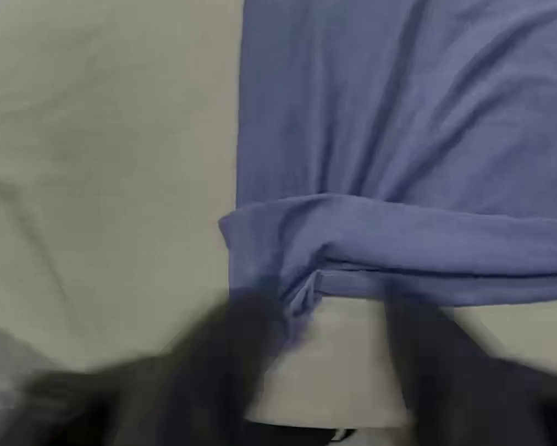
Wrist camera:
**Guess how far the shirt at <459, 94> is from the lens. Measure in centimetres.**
20.5 cm

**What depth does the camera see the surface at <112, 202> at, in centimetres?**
23.7 cm

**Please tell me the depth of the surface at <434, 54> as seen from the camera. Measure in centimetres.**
21.9 cm

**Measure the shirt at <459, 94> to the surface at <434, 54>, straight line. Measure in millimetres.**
48 mm

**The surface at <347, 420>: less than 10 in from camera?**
yes

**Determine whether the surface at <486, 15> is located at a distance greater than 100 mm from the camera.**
yes

